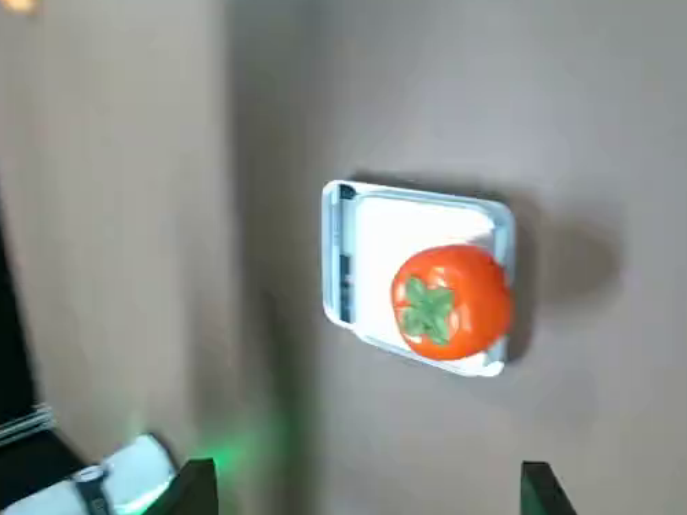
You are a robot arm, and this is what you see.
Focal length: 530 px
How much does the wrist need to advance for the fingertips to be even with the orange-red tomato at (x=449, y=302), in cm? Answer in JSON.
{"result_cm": 19.7}
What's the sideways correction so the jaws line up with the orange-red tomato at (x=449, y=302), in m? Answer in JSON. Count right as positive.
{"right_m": 0.039}
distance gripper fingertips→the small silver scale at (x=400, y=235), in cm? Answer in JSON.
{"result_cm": 30.0}
